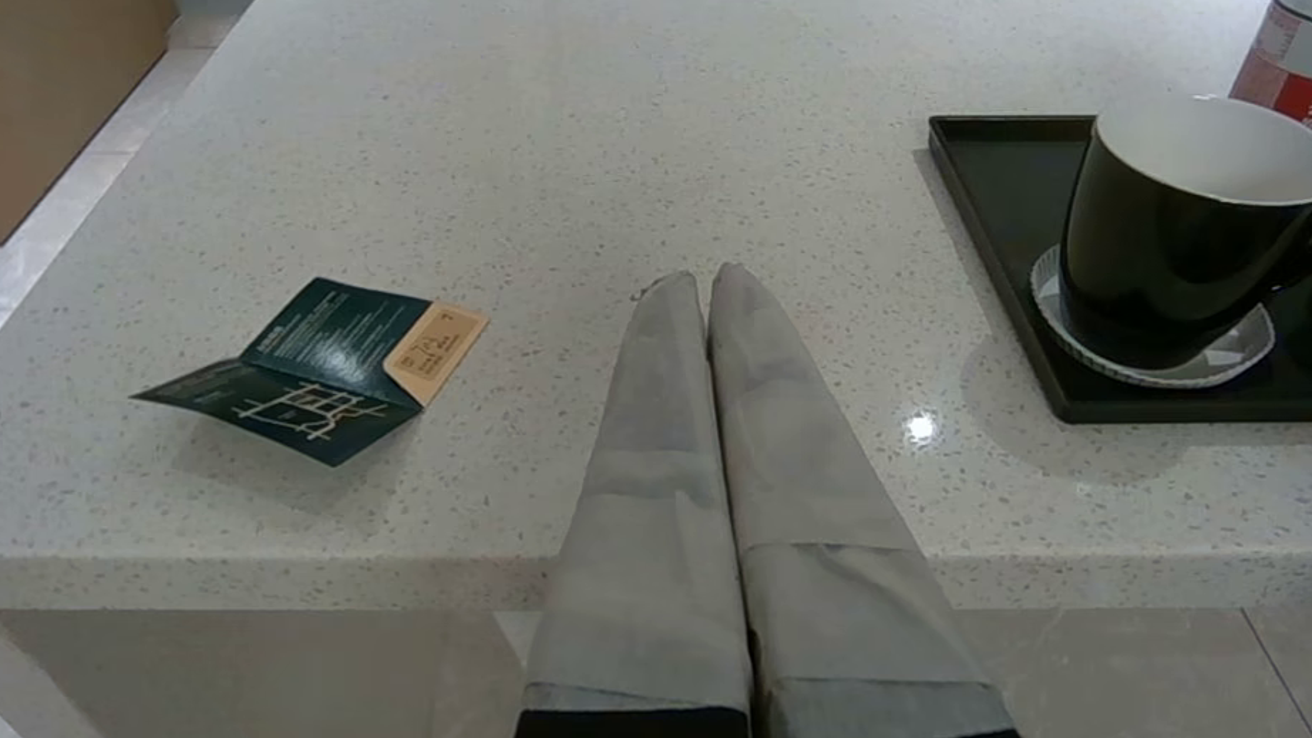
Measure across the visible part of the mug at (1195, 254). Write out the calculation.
True span ≈ 11.7 cm
Endpoints: (1162, 368), (1241, 103)
Span in the image = √((1241 - 1162)² + (368 - 103)²) = 277 px
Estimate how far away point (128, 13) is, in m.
2.61
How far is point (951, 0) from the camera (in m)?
0.73
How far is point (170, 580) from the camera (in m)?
0.36
